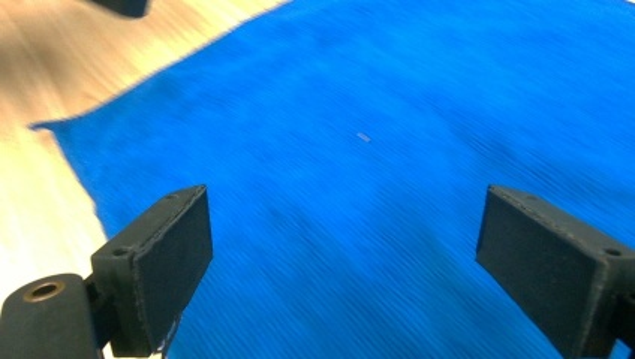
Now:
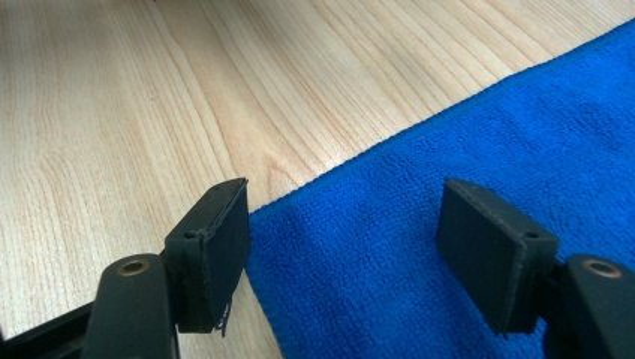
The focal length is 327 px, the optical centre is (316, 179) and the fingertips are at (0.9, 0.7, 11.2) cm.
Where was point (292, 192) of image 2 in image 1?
[97, 107]
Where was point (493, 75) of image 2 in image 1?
[233, 18]
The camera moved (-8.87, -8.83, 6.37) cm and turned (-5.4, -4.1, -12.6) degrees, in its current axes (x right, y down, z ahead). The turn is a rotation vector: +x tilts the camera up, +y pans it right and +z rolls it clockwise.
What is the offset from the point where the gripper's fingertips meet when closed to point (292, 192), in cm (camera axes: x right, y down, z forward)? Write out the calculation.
Same point in image 1: (97, 107)
Lens distortion: small
With the camera's turn undone = (97, 107) rotated by (5.4, 4.1, 12.6) degrees = (147, 34)
Parallax in y = 34 - 192 = -158 px
Pixels from centre = 34 - 179 = -145 px
Depth = (focal length × move down - pixels from centre × move ahead) / parallax = (327 × (-8.83) - (-145) × 6.37) / (-158) = (-2887.41 - (-923.65)) / (-158) = -1963.76 / (-158) = 12.4 cm
Right of the camera = (x - centre x) × depth / focal length = (292 - 316) × 12.4 / 327 = -0.9 cm
Down from the camera = (y - centre y) × depth / focal length = (192 - 179) × 12.4 / 327 = 0.5 cm
Offset = (right, down, depth) - fingertips = (-0.9, 0.5, 12.4) - (0.9, 0.7, 11.2) = (-1.8, -0.2, 1.2) cm
Between the fingers? maybe
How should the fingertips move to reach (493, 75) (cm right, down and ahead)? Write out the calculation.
Same point in image 1: (233, 18)
Lens distortion: small
With the camera's turn undone = (233, 18) rotated by (5.4, 4.1, 12.6) degrees = (295, -32)
Parallax in x = 295 - 493 = -198 px
Pixels from centre = 295 - 316 = -21 px
Depth = (focal length × move right - pixels from centre × move ahead) / parallax = (327 × (-8.87) - (-21) × 6.37) / (-198) = (-2900.49 - (-133.77)) / (-198) = -2766.72 / (-198) = 14.0 cm
Right of the camera = (x - centre x) × depth / focal length = (493 - 316) × 14.0 / 327 = 7.6 cm
Down from the camera = (y - centre y) × depth / focal length = (75 - 179) × 14.0 / 327 = -4.5 cm
Offset = (right, down, depth) - fingertips = (7.6, -4.5, 14.0) - (0.9, 0.7, 11.2) = (6.7, -5.2, 2.8) cm
Between the fingers? no
